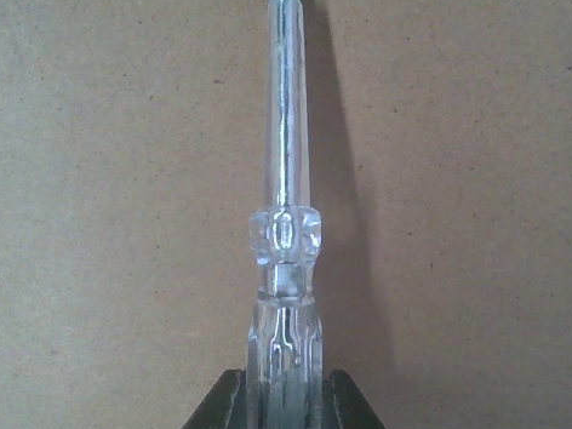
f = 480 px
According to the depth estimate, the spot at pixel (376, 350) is 11.4 centimetres from the camera.
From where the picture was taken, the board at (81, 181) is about 11.5 centimetres away.
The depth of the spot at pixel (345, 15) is 10.6 centimetres.
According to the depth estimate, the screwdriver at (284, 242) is 8.9 centimetres from the camera.
